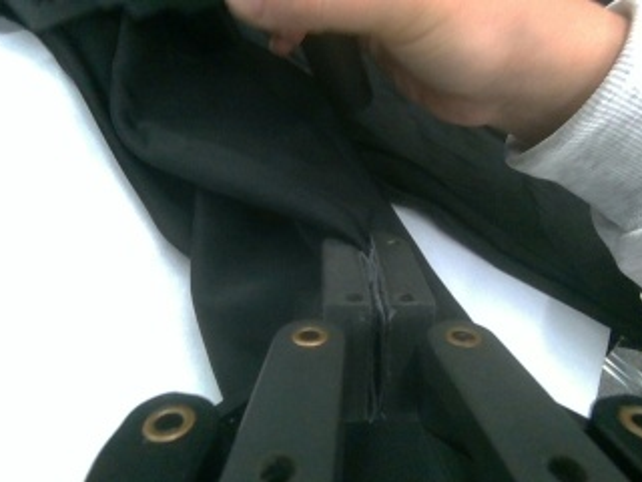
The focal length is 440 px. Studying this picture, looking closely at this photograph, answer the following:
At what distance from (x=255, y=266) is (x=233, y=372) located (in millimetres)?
37

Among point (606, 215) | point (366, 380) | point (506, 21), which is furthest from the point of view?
point (606, 215)

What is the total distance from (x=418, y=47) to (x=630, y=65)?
0.07 meters

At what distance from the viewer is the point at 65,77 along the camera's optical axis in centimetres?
17.6

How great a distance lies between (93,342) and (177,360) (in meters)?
0.03

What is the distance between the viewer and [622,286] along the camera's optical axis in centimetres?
24.6

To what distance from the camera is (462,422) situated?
0.195 ft

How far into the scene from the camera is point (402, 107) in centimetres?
25.7

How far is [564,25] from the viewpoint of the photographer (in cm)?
14.5

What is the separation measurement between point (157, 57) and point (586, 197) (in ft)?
0.62

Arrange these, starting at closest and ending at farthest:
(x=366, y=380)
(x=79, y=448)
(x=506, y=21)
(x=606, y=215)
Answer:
1. (x=366, y=380)
2. (x=79, y=448)
3. (x=506, y=21)
4. (x=606, y=215)

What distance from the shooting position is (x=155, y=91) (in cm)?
16.9

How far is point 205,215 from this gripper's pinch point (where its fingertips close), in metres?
0.06

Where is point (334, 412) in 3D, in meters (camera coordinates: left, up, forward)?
(-0.002, -0.022, 0.056)

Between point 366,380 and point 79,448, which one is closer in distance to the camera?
point 366,380

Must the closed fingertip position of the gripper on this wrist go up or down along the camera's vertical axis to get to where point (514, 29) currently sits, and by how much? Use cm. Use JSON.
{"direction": "up", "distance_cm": 7.6}

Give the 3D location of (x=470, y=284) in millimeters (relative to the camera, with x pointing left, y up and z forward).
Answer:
(-72, -21, 211)

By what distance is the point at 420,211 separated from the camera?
223 mm

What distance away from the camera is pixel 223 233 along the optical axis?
149mm

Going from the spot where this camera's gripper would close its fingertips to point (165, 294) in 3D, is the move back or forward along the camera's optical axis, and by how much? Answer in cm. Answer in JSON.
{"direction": "forward", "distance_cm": 3.2}

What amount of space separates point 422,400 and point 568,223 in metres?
0.23

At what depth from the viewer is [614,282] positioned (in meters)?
0.24

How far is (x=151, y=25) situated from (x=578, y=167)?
0.18m

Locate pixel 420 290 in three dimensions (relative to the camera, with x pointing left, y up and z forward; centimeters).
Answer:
(-1.9, -0.9, 8.3)

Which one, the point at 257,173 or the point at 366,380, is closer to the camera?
the point at 366,380

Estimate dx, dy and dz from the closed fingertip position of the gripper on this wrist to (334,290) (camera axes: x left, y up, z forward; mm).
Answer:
(7, -2, -28)

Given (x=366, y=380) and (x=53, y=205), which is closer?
(x=366, y=380)
